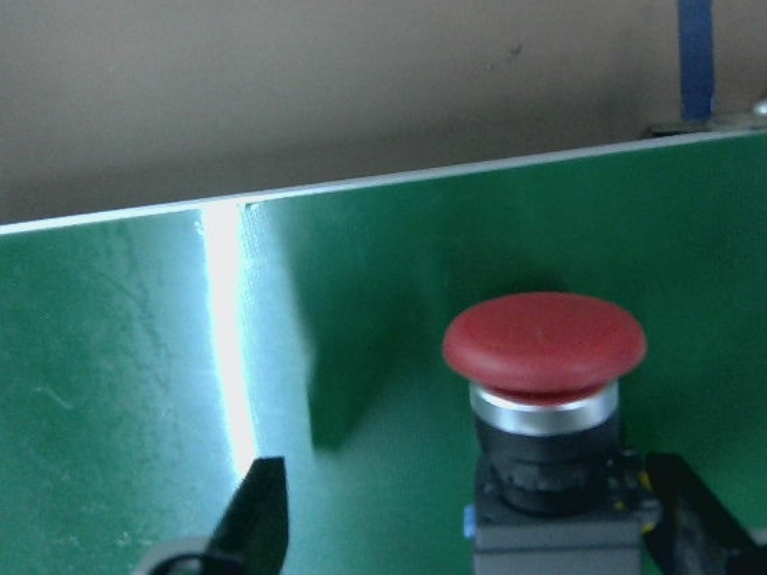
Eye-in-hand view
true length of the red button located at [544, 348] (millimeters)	41
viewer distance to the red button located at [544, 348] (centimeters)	13
